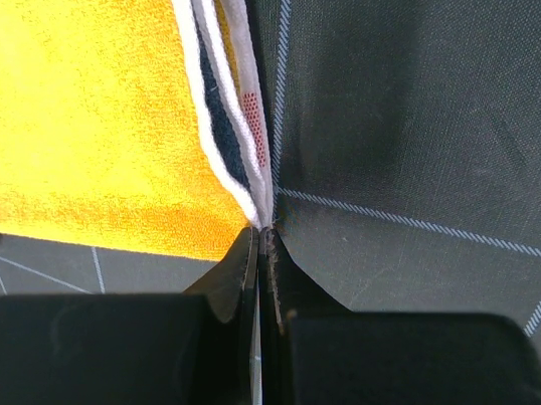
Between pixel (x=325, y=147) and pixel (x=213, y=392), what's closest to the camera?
pixel (x=213, y=392)
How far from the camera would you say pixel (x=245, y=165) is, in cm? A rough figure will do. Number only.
14
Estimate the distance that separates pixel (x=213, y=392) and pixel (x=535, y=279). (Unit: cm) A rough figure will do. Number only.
13
